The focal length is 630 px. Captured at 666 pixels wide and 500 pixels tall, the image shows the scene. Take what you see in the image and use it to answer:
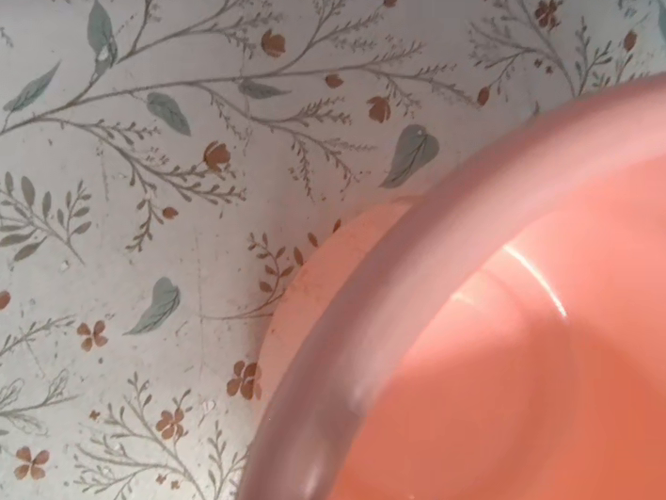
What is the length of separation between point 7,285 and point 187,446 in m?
0.10

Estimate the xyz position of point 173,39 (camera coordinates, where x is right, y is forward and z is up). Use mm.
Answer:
(-69, 264, 85)

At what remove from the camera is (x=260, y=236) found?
11.04 inches

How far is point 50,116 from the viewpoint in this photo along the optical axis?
10.07 inches

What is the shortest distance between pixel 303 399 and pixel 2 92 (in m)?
0.21

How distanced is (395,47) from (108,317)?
0.17 meters

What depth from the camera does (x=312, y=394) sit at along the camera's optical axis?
0.10 metres

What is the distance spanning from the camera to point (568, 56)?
30.7cm

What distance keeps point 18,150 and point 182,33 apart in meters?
0.08

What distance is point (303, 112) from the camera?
28.0 cm

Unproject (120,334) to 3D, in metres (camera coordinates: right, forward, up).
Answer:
(-0.091, 0.271, -0.033)

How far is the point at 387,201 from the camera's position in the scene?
0.29 m

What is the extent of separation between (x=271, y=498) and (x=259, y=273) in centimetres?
18.2

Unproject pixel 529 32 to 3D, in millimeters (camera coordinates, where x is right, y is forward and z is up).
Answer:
(94, 301, 99)

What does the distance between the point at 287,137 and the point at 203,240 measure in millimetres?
56

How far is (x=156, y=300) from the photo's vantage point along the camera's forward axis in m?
0.27

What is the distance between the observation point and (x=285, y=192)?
11.07 inches

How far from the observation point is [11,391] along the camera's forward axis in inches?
10.36
